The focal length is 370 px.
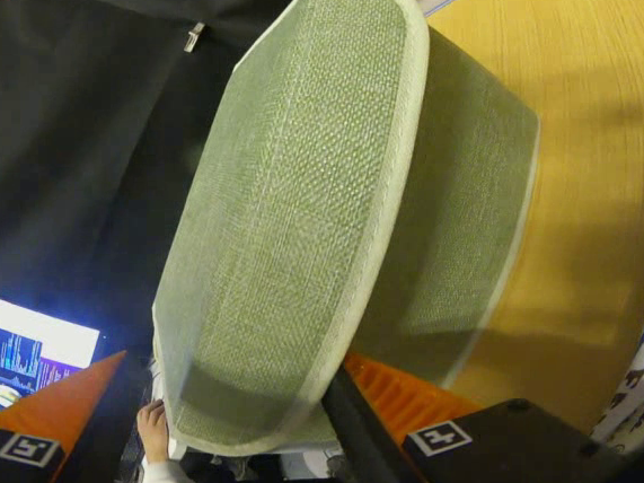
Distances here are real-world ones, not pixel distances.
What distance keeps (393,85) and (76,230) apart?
96.6cm

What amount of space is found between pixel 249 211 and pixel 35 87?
1.010m

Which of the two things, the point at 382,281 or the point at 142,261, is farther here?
the point at 142,261

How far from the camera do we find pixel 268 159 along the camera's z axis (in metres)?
0.112

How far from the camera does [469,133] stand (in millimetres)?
175

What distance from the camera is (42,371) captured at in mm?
763

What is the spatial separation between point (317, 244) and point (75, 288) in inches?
38.96

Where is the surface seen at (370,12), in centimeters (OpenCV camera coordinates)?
(2.2, -8.7, 10.4)

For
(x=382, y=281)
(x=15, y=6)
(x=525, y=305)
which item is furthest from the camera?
(x=15, y=6)

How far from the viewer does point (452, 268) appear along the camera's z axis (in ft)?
0.628

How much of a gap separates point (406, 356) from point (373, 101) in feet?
0.494

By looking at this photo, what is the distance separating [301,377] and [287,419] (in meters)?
0.022

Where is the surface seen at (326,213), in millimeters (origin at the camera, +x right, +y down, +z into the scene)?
(2, -10, 113)

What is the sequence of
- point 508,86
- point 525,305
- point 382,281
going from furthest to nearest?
point 508,86 > point 525,305 > point 382,281

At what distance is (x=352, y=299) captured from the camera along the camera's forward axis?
4.58 inches

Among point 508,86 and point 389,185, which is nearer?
point 389,185

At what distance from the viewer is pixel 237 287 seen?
11.6cm

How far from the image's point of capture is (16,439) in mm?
55

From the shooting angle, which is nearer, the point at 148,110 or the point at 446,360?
the point at 446,360

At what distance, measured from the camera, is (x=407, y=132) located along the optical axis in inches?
4.31

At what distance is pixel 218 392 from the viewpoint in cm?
12.1

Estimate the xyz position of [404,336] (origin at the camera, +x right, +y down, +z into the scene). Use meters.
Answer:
(0.045, 0.057, 0.185)

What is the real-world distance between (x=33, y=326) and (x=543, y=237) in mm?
1073
